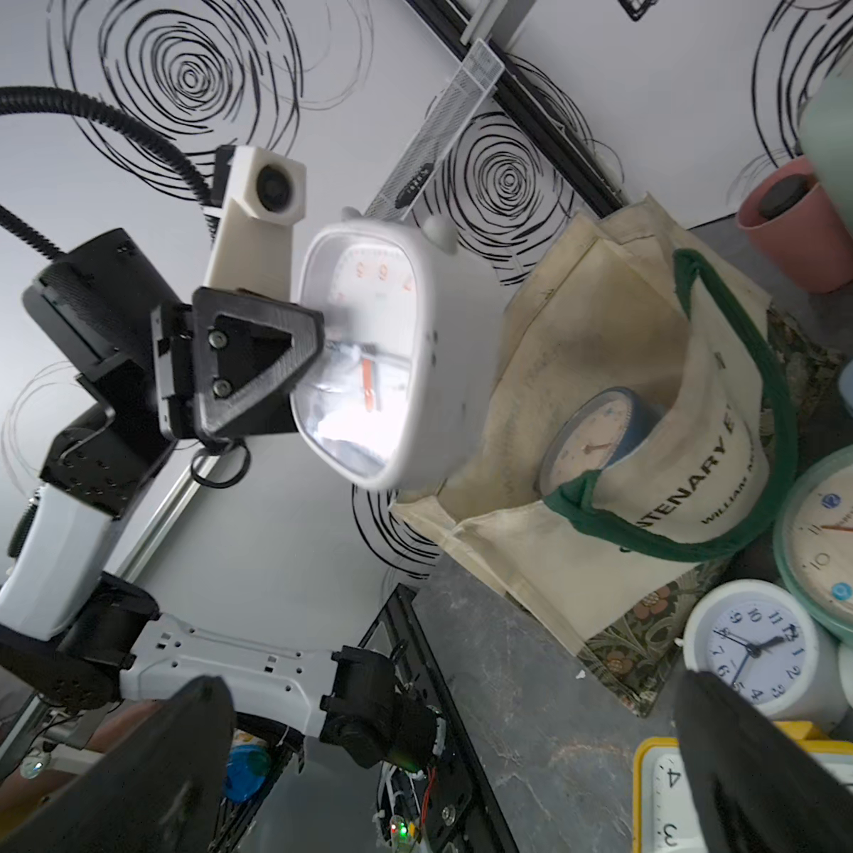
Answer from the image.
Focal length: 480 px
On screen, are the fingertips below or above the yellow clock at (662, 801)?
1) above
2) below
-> 1)
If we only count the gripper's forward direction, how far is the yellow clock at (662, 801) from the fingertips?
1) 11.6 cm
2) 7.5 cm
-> 1)
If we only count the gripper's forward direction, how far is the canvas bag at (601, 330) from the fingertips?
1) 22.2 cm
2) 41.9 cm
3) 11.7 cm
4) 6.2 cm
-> 2)
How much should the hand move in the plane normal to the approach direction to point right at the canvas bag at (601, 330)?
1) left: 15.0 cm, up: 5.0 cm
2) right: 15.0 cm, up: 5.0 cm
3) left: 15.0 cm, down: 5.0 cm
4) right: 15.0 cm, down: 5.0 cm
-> 4)
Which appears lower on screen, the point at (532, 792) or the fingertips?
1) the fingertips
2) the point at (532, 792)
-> 2)
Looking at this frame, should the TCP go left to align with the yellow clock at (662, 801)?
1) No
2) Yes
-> 1)
